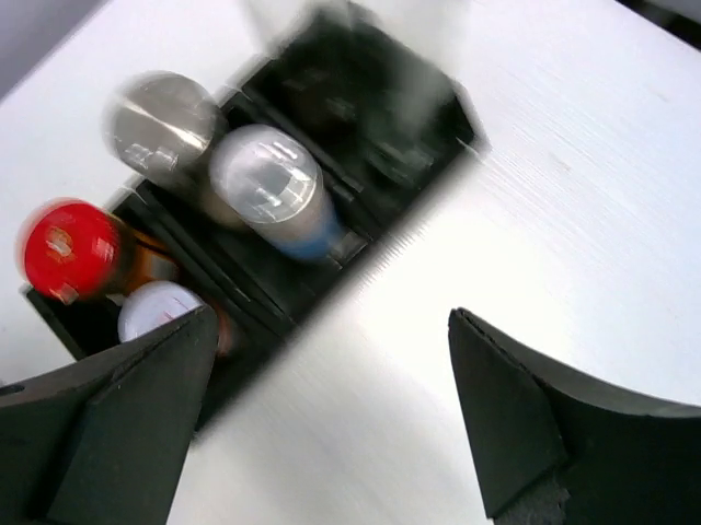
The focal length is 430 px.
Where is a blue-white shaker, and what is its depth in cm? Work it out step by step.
Position in the image: (268, 184)
Edges: (248, 224), (313, 159)
Span in the image = √((313 - 248)² + (224 - 159)²) = 92 px
True span ≈ 5.4 cm
Depth = focal length × true span / span in the image = 430 × 5.4 / 92 = 25.2 cm
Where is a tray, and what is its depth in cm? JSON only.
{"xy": [360, 120], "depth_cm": 34.7}
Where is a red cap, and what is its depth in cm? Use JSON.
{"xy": [68, 249], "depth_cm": 26.9}
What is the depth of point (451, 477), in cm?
34.9
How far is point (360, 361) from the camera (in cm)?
37.4
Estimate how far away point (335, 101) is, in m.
0.337
